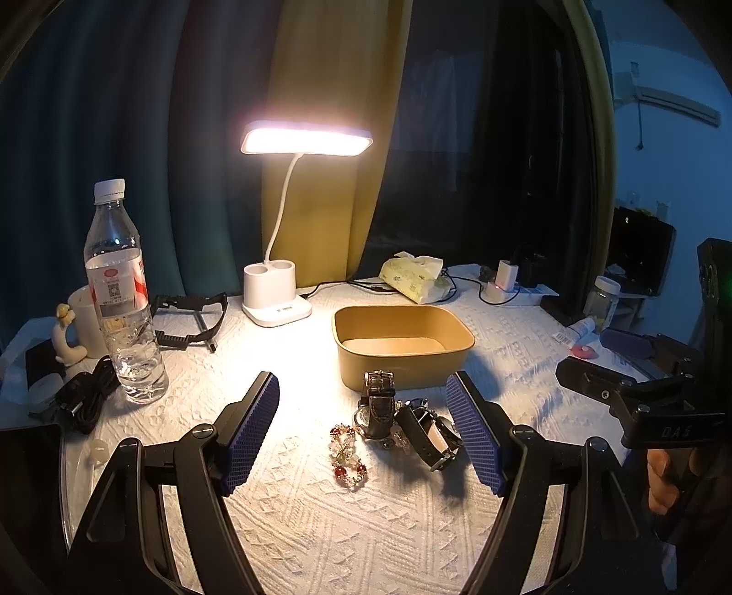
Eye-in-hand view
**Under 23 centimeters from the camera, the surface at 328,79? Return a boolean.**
False

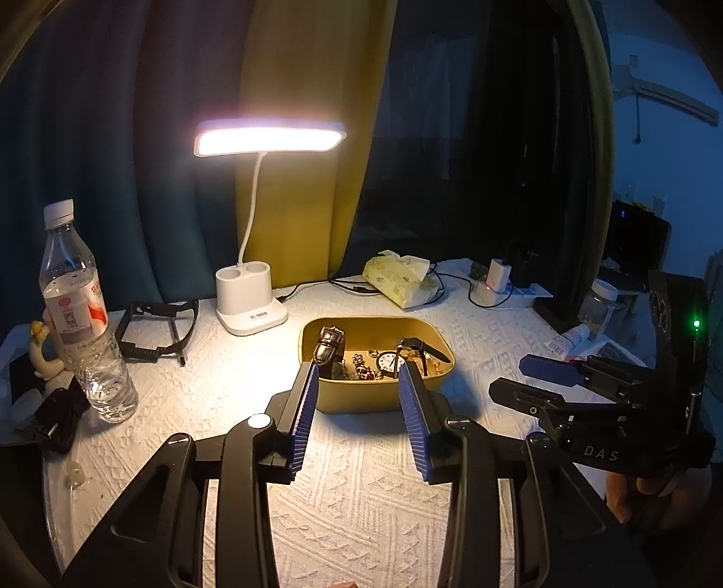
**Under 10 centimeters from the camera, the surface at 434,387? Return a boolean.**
False

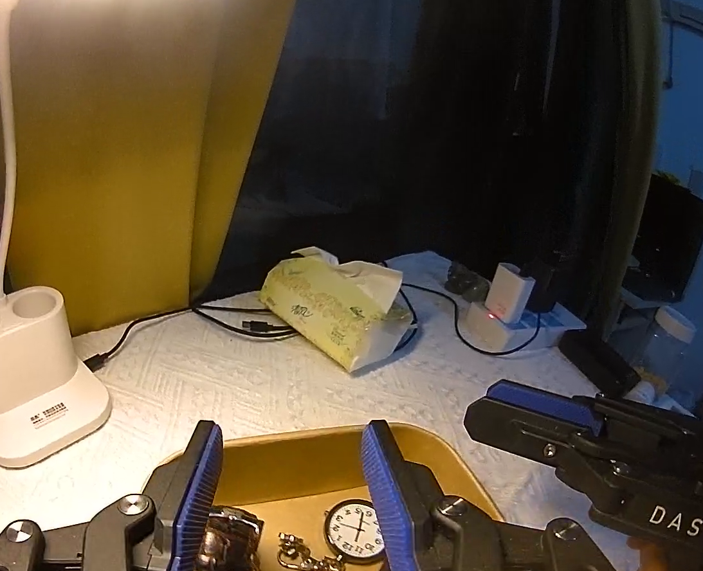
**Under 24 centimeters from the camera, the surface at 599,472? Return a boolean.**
True

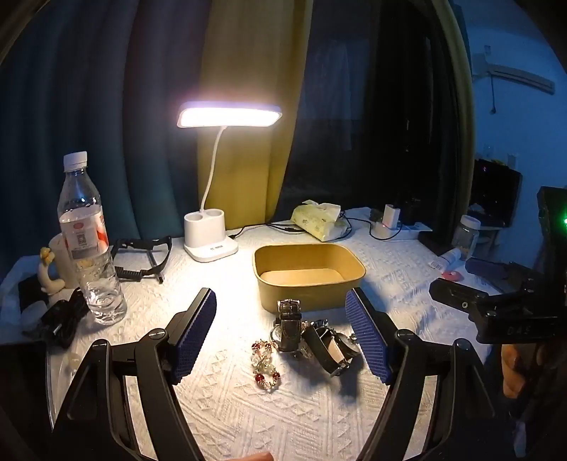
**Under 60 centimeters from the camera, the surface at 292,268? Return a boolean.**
True

